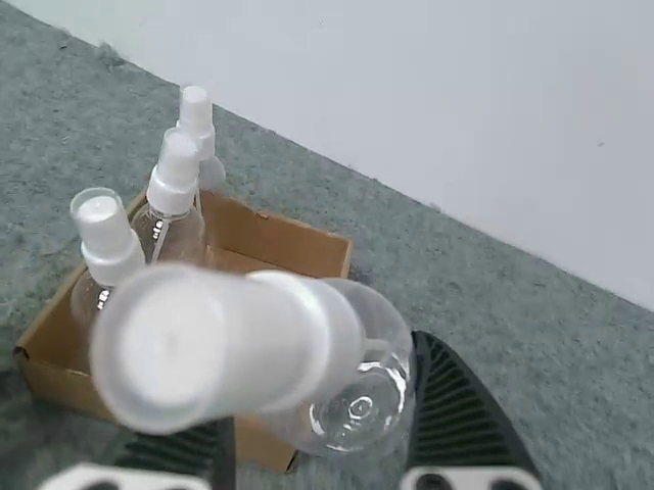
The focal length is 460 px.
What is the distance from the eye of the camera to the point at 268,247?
1.224 feet

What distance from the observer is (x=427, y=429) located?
9.5cm

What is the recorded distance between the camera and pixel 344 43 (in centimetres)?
42.8

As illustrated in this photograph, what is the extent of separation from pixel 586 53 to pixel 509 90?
61 mm

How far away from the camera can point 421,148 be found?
1.539ft

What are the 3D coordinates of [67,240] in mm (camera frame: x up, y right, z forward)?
(2, -189, 345)

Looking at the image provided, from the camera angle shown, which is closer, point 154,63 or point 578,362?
point 578,362

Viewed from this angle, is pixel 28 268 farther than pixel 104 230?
Yes

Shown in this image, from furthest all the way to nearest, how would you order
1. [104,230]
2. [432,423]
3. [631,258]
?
1. [631,258]
2. [104,230]
3. [432,423]

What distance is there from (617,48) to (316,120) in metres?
0.273

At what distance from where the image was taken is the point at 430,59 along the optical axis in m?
0.410

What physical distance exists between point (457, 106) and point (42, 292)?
0.369m

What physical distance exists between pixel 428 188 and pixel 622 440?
0.277m

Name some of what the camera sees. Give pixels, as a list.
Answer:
- capped bottle (347, 407)

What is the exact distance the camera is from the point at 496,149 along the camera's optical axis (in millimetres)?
442

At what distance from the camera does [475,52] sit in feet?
1.291

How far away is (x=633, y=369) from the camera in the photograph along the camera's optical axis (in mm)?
373

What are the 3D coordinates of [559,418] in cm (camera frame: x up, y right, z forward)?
(-12.4, 16.7, 33.0)
